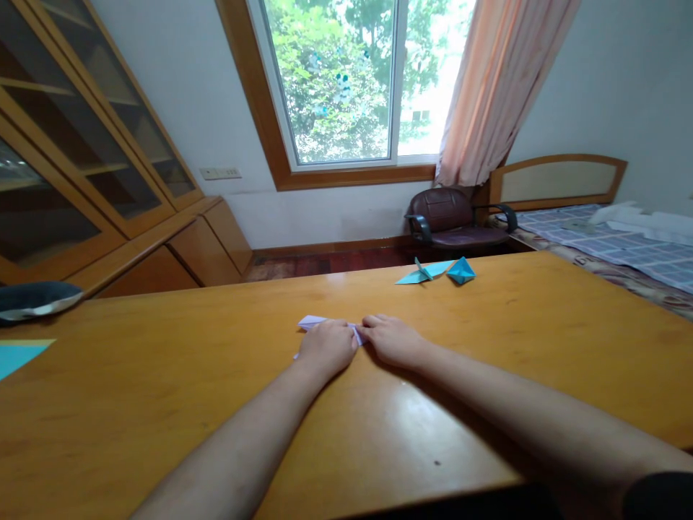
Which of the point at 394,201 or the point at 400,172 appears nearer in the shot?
the point at 400,172

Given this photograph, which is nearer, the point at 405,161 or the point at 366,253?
the point at 405,161

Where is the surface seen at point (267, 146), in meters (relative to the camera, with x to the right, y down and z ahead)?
(-0.496, -0.954, 1.432)

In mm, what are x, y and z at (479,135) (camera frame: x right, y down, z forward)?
(834, -1038, 1384)

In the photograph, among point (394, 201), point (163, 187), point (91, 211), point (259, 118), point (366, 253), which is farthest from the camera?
point (366, 253)

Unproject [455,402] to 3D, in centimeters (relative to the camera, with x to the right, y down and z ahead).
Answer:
(14.4, 24.9, 29.3)

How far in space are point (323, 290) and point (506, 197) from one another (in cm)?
186.6

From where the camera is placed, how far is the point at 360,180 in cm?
164.0

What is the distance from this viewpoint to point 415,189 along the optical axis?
1.718 meters

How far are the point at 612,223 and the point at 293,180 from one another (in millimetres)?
2110

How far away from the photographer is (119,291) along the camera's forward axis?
752mm

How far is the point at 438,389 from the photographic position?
301 mm

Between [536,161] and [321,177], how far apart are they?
147.1cm

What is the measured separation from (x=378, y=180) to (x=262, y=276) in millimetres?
1317

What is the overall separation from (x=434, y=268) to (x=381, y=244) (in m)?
1.422

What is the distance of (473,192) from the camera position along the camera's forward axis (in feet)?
5.542

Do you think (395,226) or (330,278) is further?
(395,226)

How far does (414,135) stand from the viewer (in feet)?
26.113

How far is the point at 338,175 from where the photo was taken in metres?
1.607

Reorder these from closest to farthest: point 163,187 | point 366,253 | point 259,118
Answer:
point 163,187 → point 259,118 → point 366,253

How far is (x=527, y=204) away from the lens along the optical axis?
1.797 meters

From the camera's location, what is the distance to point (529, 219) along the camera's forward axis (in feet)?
5.201

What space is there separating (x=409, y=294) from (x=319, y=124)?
5.593 metres
